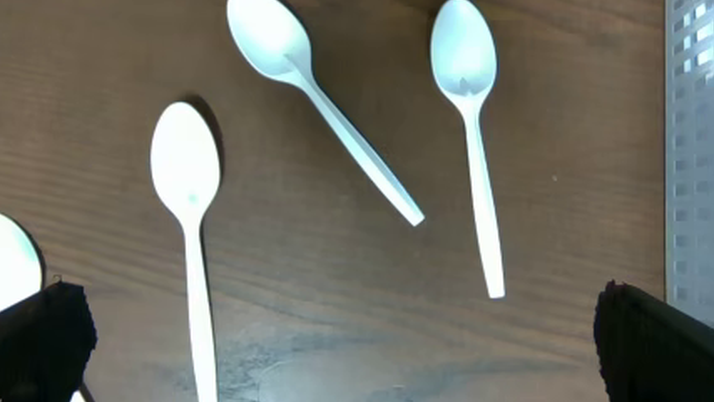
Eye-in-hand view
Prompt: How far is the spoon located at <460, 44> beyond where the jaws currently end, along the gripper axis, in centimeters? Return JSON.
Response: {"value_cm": 23}

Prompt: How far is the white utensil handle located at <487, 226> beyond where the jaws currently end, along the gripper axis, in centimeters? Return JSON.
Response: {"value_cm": 18}

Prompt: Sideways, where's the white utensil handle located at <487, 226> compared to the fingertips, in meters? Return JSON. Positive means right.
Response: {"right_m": 0.08}

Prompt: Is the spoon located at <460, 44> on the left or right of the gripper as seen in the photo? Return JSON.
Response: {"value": "right"}

